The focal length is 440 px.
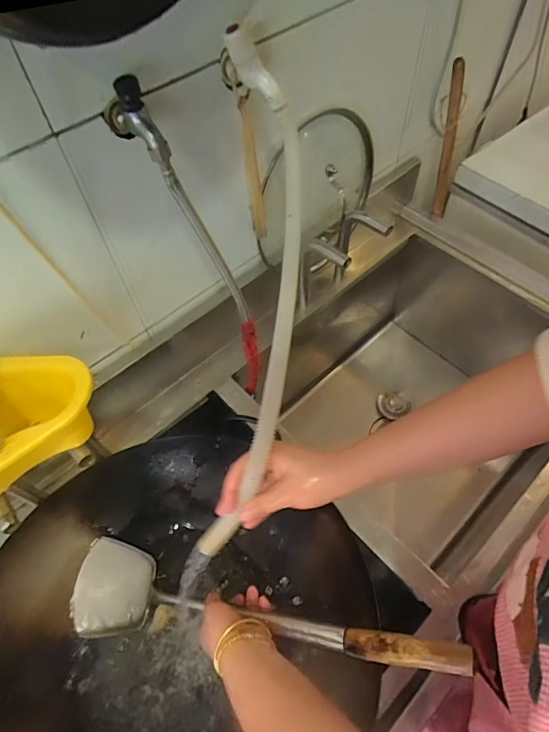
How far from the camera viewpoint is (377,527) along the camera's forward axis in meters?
0.62

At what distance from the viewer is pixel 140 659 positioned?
59.4 cm

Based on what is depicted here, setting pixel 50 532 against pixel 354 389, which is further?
pixel 354 389

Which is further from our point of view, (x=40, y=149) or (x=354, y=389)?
(x=354, y=389)

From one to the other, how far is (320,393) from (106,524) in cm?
56.6

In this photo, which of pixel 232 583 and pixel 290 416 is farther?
pixel 290 416

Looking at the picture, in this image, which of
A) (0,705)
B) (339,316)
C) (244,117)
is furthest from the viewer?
(339,316)

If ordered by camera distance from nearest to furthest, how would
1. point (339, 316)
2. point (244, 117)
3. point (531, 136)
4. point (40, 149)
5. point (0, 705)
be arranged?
point (40, 149)
point (244, 117)
point (0, 705)
point (531, 136)
point (339, 316)

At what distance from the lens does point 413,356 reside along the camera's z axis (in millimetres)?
1090

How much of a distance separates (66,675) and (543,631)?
60.7cm

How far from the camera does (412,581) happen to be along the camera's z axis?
1.913 ft

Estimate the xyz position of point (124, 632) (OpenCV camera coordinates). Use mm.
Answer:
(-210, 372, 618)

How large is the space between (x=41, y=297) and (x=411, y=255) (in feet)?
2.57

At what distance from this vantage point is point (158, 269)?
577 millimetres

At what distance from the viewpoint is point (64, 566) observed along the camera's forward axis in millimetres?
632

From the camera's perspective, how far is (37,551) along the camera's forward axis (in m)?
0.62

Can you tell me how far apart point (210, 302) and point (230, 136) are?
0.24 metres

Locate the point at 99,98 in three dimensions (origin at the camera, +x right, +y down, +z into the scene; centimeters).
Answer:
(-15.6, -23.8, 39.4)

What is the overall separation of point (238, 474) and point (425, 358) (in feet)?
2.49

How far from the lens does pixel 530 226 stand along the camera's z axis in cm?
82.0

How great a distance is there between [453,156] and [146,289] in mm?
682

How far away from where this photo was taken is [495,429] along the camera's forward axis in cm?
40.4

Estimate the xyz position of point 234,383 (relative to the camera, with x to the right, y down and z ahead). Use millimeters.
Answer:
(-68, 29, 741)
